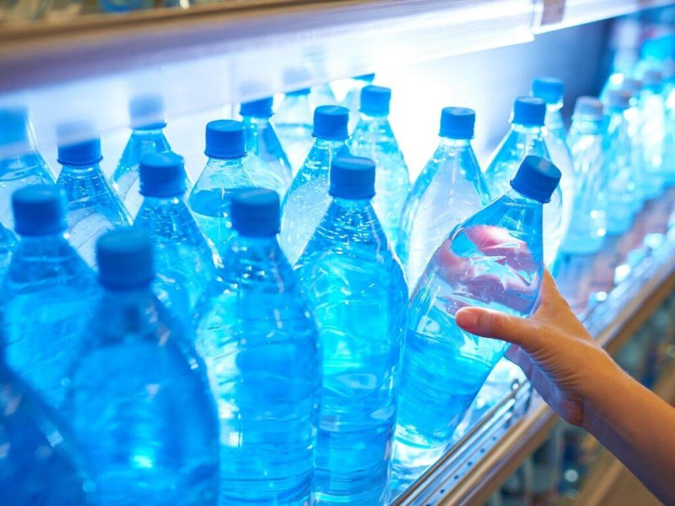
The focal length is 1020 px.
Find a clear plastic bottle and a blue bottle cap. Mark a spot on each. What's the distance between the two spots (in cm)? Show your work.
Clear plastic bottle: pixel (461, 282), depth ≈ 80.7 cm
Blue bottle cap: pixel (124, 259), depth ≈ 55.5 cm
Gap across the image ≈ 21.5 cm
Depth gap = 80.7 − 55.5 = 25.2 cm
Straight-line distance = √(gap across the image² + depth gap²) = √(21.5² + 25.2²) = 33.1 cm
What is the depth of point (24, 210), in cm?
57.8
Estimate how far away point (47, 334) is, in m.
0.623
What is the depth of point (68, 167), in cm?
71.0
